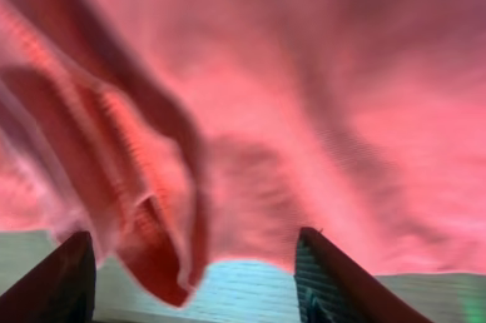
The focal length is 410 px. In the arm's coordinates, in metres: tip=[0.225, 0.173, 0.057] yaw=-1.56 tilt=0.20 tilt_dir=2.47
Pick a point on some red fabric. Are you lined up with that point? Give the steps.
Red fabric: at (253, 64)
Where the gripper would land: (216, 111)
Gap right in the picture ≈ 0.012 m
Gap up in the picture ≈ 0.020 m
Picture right, in the arm's axes = (cos(yaw), sin(yaw)) = (cos(-1.56), sin(-1.56)) = (0.011, -1.000)
Picture up, in the arm's axes = (-sin(yaw), cos(yaw)) = (1.000, 0.011)
Move = gap right · picture right + gap up · picture up = 0.012 · (0.011, -1.000) + 0.020 · (1.000, 0.011) = (0.020, -0.012) m
New position = tip + move = (0.225, 0.173) + (0.020, -0.012) = (0.245, 0.161) m
Distance to move = √(0.020² + (-0.012)²) = 0.023 m
Lined up (within 0.02 m)? 0.023 ≥ 0.02, so no
